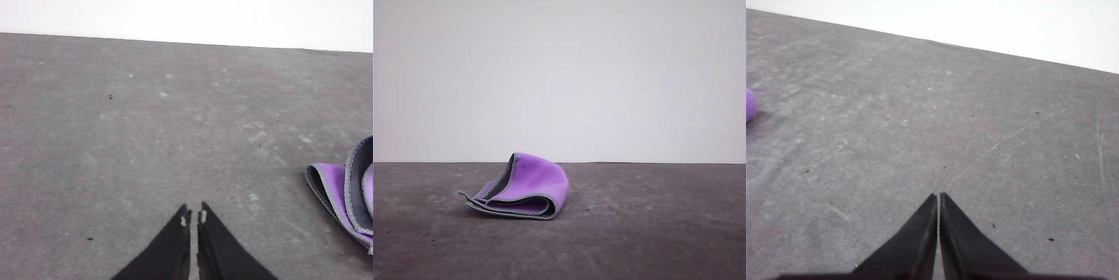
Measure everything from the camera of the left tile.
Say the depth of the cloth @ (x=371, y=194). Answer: 29.0 centimeters.
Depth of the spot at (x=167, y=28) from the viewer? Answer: 68.6 centimeters.
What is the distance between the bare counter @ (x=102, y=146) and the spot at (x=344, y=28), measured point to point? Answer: 67.5 centimeters.
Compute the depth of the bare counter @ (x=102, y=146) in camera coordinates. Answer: 35.2 centimeters.
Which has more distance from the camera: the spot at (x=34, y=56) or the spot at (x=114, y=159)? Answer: The spot at (x=34, y=56).
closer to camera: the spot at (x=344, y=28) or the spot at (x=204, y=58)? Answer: The spot at (x=204, y=58).
